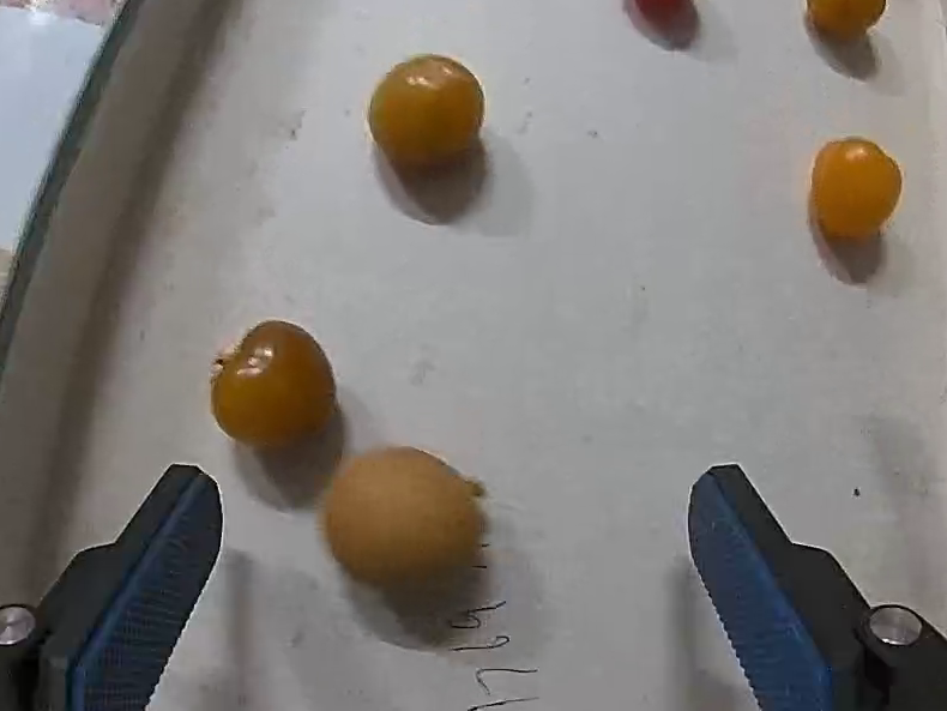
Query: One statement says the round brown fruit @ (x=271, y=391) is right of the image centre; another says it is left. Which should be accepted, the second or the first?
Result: The second
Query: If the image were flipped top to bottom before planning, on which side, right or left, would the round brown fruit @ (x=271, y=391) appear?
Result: Left
